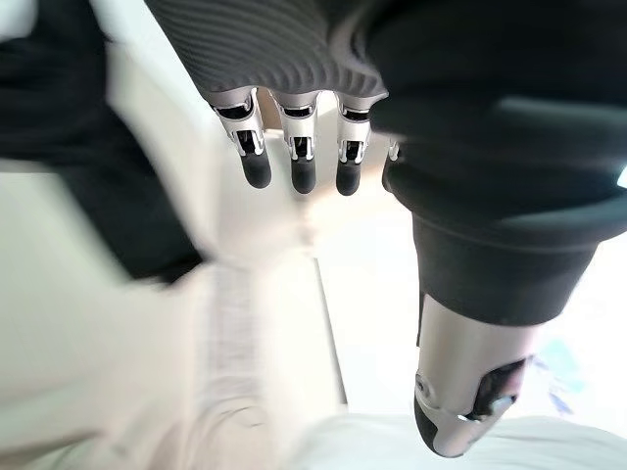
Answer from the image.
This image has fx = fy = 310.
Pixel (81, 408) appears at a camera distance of 12.1 in.
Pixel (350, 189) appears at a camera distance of 7.3 in.
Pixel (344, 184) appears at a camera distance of 7.2 in.
